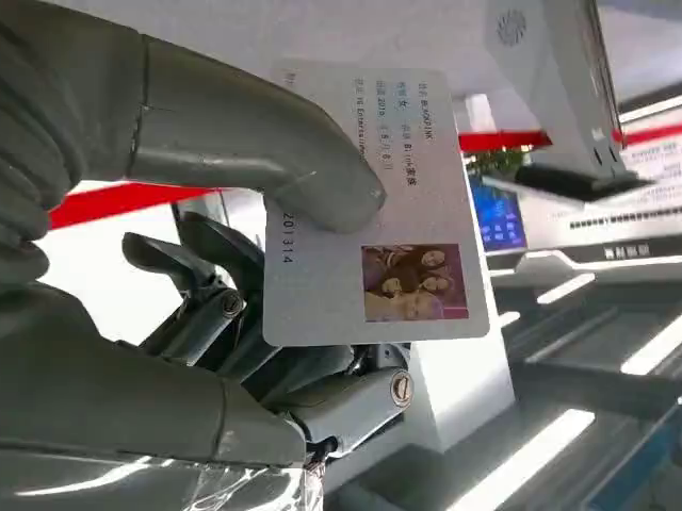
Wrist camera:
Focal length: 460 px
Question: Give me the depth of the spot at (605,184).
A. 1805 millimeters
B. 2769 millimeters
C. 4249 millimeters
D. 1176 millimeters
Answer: D. 1176 millimeters

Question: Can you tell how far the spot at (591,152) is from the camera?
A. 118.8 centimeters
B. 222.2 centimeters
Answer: A. 118.8 centimeters

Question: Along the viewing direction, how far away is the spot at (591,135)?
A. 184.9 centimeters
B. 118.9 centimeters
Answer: B. 118.9 centimeters

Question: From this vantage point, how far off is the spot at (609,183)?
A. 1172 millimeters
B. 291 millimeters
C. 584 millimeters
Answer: A. 1172 millimeters

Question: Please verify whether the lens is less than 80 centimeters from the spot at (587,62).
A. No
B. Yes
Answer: A. No

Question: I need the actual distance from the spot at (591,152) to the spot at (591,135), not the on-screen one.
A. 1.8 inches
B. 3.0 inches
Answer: A. 1.8 inches

